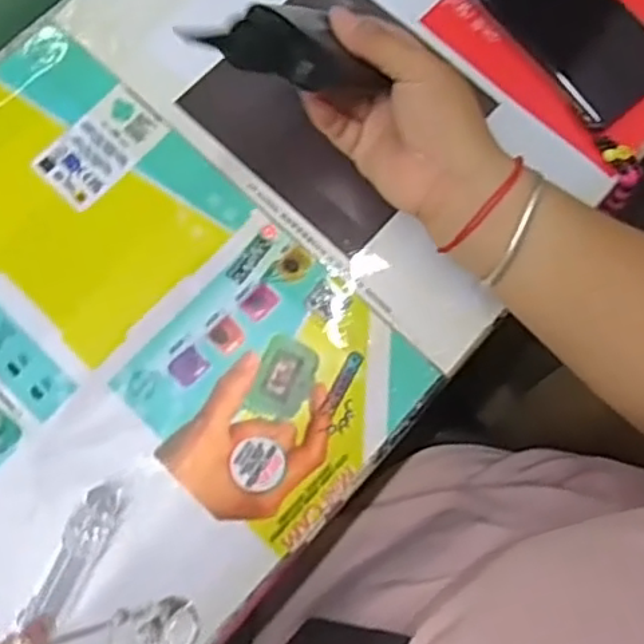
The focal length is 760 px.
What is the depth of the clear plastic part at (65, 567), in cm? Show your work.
Opposite edges: (112, 480), (32, 632)
Actual size: about 8.7 cm
Size in pixels = sqrt((112 - 32)^2 + (632 - 480)^2) = 172 px
Depth = focal length * actual size / size in pixels = 760 * 8.7 / 172 = 38.4 cm
